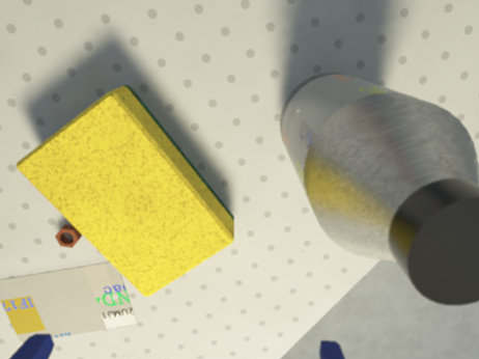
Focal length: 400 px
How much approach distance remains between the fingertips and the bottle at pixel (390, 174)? ~24 mm
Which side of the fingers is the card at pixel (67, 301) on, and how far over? left: 117 mm
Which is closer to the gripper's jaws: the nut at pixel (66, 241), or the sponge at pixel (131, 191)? the sponge
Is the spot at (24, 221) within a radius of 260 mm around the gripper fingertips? yes
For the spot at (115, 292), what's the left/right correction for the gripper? left: 84 mm
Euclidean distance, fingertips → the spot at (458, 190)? ~86 mm
